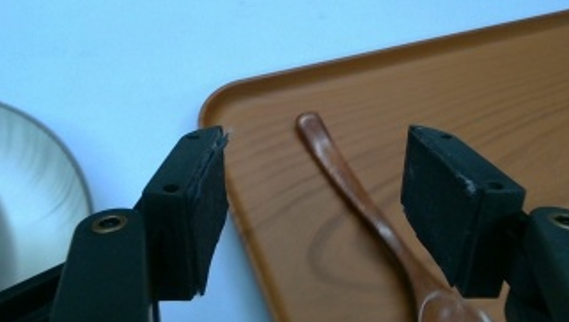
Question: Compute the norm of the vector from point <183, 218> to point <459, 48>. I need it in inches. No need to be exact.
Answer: 11

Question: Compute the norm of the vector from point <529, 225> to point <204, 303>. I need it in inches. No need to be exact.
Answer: 5

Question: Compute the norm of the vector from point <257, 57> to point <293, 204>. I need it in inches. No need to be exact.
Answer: 5

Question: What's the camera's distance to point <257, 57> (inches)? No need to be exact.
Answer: 10

